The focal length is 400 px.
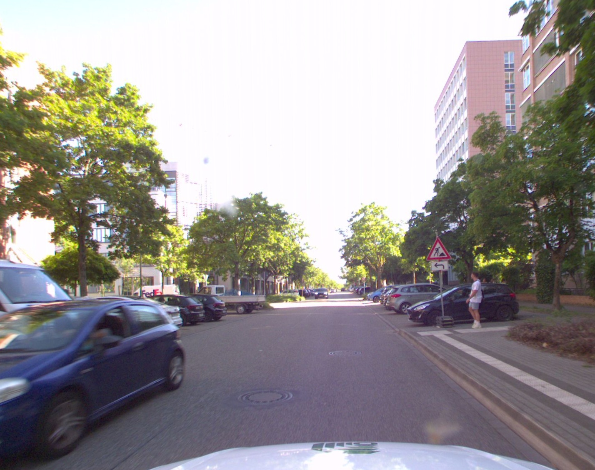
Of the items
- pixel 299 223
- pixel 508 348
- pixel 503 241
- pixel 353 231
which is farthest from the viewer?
pixel 299 223

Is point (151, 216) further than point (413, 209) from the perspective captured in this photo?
No

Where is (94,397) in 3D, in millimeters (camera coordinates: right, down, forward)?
(-2133, 1710, 4346)

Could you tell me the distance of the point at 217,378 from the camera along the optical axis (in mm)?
6901

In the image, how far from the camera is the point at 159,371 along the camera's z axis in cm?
581

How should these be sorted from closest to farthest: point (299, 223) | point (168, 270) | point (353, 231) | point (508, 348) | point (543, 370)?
point (543, 370) < point (508, 348) < point (168, 270) < point (353, 231) < point (299, 223)

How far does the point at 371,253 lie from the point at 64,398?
5067 cm

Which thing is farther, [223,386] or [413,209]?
[413,209]

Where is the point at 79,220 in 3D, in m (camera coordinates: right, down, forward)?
(-11.25, -0.60, 22.75)

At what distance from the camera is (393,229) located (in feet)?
173

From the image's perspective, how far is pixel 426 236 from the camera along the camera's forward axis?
28.8 metres

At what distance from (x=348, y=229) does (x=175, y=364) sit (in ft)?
149

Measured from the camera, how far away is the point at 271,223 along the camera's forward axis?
112ft

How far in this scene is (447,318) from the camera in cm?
1242

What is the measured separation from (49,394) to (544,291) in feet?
80.7

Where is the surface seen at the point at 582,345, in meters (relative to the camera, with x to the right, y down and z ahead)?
(4.97, 1.87, 6.38)

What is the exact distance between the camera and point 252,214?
3418cm

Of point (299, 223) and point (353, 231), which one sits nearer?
point (353, 231)

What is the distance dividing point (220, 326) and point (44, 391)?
13.8 m

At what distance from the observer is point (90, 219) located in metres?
22.9

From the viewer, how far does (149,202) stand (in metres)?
22.2

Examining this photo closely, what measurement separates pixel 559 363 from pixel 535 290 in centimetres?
2355

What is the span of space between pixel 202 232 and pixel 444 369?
27.9m
